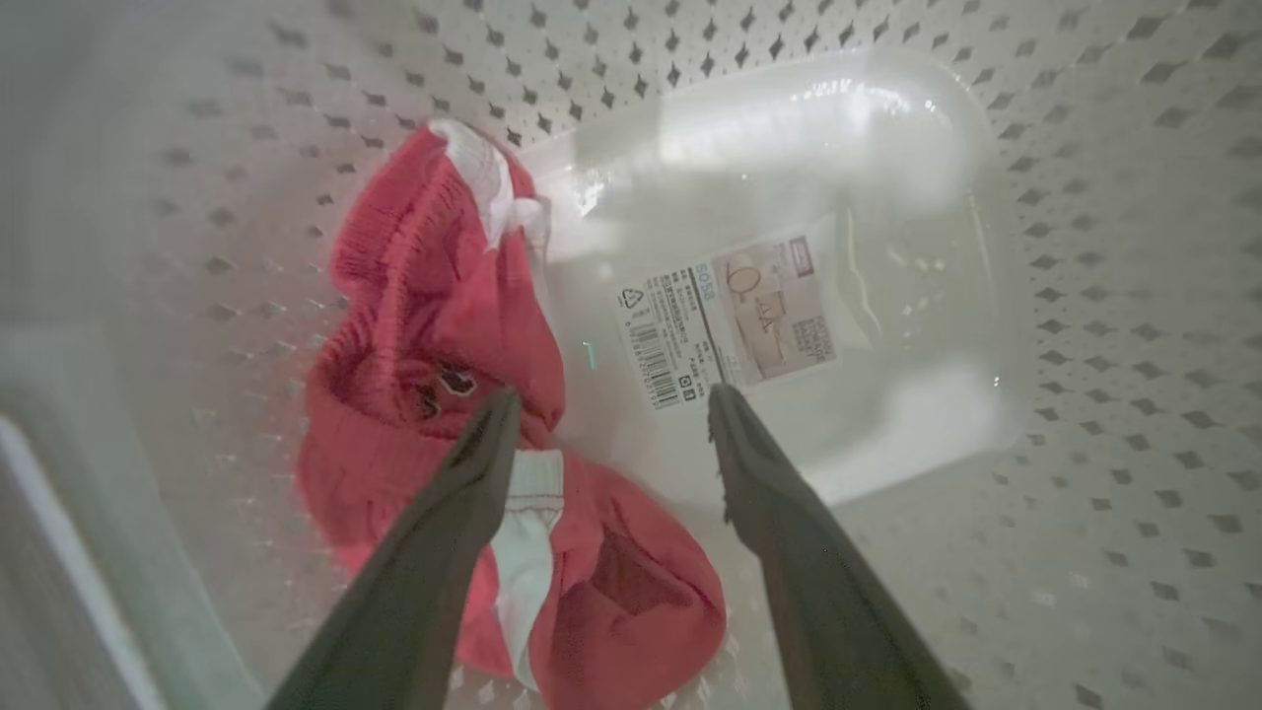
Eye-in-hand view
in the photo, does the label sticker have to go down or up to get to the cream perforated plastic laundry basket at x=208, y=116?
up
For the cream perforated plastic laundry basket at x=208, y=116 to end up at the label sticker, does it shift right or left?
right
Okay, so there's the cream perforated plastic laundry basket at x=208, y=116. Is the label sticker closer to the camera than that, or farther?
farther
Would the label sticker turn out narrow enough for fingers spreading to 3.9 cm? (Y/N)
N
